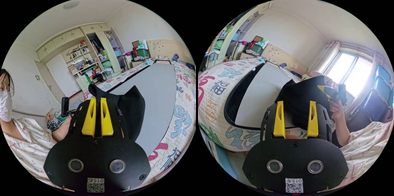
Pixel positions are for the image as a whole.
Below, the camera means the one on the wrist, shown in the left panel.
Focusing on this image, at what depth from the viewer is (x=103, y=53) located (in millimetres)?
2827

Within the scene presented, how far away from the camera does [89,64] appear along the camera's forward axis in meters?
2.979

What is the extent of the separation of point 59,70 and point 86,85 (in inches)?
82.66

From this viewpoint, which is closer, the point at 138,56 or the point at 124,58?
the point at 138,56

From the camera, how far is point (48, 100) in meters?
1.699

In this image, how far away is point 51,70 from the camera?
2.680 m

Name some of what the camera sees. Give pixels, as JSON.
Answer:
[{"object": "black short sleeve", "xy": [130, 110]}, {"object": "grey mat", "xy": [157, 85]}, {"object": "wooden headboard", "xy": [169, 48]}]

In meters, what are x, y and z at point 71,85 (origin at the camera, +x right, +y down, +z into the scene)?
(-1.732, -0.969, 3.506)

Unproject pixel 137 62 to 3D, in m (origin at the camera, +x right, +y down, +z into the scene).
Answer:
(1.649, -1.585, 1.775)

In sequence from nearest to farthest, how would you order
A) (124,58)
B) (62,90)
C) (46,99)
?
1. (46,99)
2. (124,58)
3. (62,90)

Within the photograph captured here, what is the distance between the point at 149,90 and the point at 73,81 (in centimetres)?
386.3

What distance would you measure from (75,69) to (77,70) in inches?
5.40

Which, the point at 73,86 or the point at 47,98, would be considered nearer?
the point at 47,98

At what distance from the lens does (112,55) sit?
2794mm

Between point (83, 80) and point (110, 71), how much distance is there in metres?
1.750

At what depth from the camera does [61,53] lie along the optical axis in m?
2.556

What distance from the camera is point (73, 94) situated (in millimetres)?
3765

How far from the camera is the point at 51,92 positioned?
2.044m
